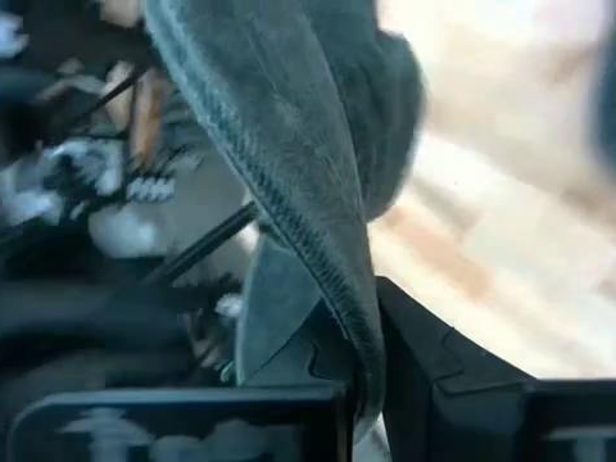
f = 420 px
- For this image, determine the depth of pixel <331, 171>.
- 0.085 m
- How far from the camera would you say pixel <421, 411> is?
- 0.062 m
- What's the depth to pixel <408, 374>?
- 0.068 m
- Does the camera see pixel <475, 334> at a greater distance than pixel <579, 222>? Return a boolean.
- True
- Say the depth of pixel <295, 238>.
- 0.075 m
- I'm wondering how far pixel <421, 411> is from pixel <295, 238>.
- 0.035 m
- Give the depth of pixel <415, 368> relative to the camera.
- 0.065 m
